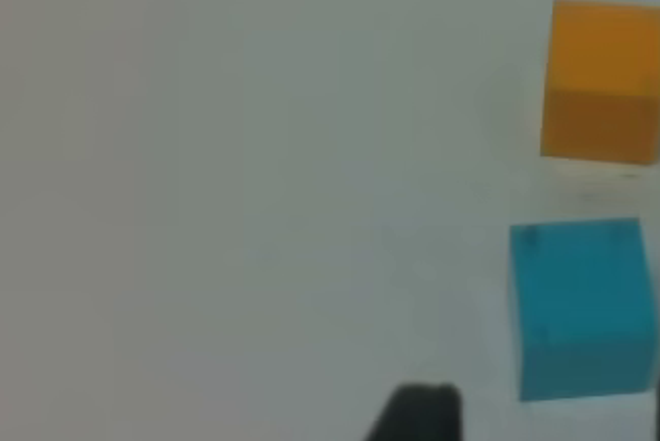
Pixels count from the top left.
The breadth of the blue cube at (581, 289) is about 40 millimeters.
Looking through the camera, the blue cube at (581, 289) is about 360 millimeters away.
